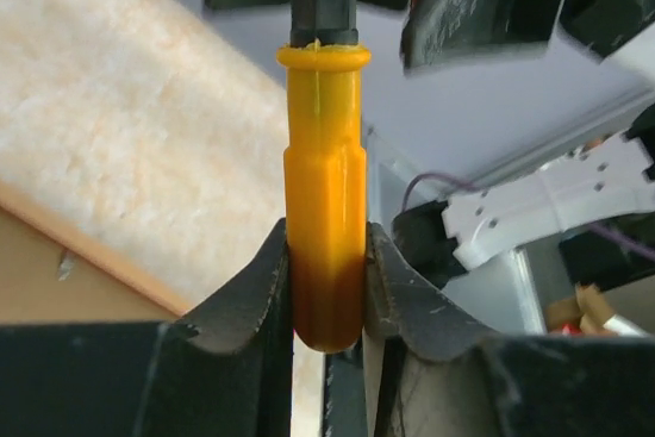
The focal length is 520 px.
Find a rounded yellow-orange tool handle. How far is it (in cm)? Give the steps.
Pixel: (325, 155)
Endpoints: (286, 197), (365, 197)
Size in pixels = 365 - 286 = 79 px
Actual size ≈ 1.7 cm
Distance = focal length * actual size / size in pixels = 520 * 1.7 / 79 = 11.2 cm
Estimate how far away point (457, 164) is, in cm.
92.5
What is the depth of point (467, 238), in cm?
51.6
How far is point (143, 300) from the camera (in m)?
0.400
